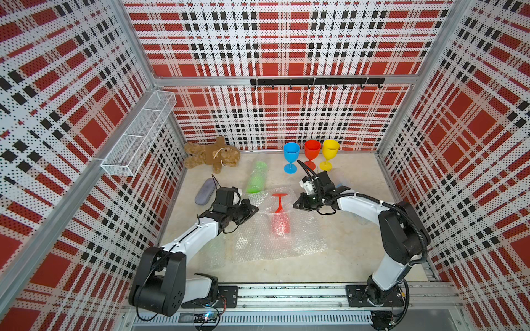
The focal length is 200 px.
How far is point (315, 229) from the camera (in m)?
0.88
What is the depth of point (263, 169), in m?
1.07
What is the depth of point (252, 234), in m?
0.86
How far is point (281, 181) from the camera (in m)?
1.09
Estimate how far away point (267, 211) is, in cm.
86.8
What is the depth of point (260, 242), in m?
0.85
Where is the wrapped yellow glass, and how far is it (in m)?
(329, 153), 1.053 m
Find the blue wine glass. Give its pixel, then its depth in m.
(290, 168), 1.146 m
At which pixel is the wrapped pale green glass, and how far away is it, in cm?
(215, 248), 78.7 cm
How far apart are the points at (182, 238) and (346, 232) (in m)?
0.69
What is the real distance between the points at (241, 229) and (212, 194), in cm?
27.6
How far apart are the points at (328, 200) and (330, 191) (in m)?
0.03
